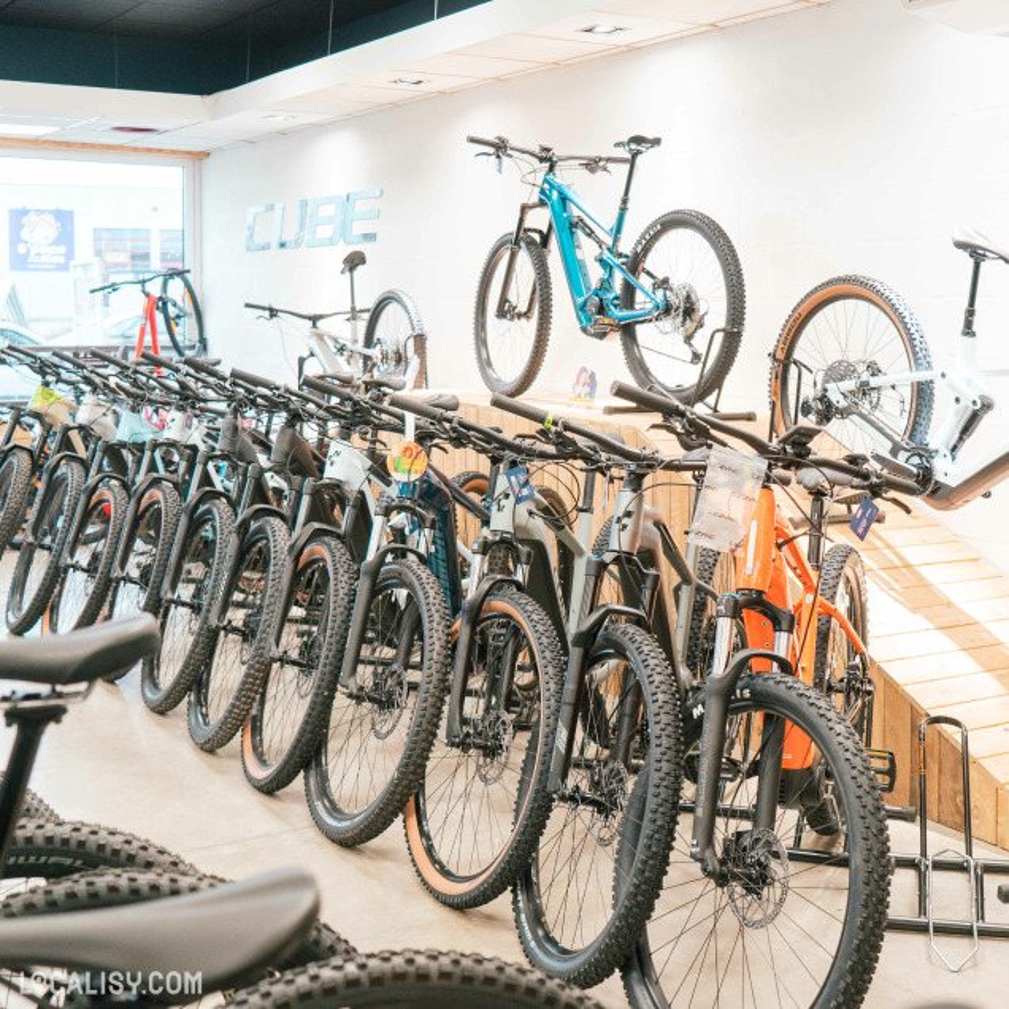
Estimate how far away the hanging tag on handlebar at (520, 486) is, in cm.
293.0
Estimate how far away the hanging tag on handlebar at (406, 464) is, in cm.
333.6
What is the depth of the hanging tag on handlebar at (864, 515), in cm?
296.7
